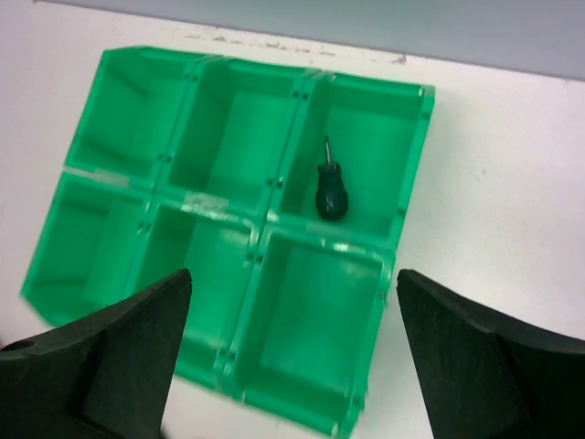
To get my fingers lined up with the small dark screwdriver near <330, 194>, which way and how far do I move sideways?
To be in line with the small dark screwdriver near <330, 194>, the fingertips should slide 3.8 cm to the right.
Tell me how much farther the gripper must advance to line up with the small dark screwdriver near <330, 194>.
The gripper's remaining advance to be level with the small dark screwdriver near <330, 194> is 18.3 cm.
